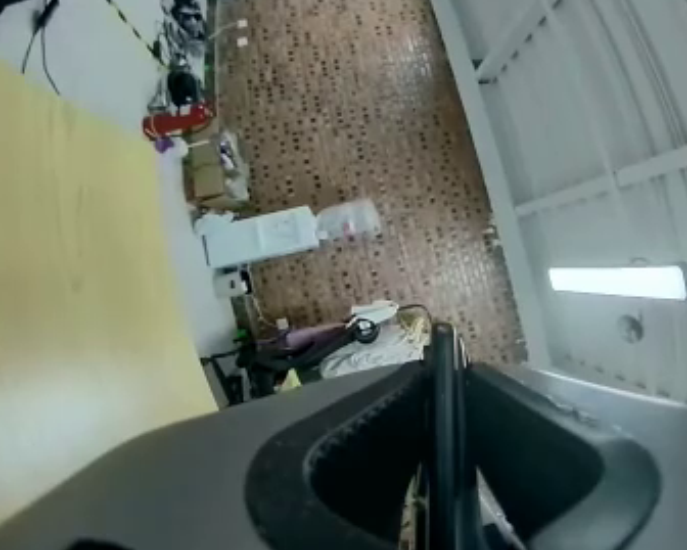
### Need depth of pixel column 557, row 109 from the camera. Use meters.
Pixel column 557, row 109 is at a depth of 1.775 m.

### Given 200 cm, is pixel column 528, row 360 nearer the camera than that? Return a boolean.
False

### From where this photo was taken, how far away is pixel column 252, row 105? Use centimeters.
The z-distance from the camera to pixel column 252, row 105 is 256.9 cm.

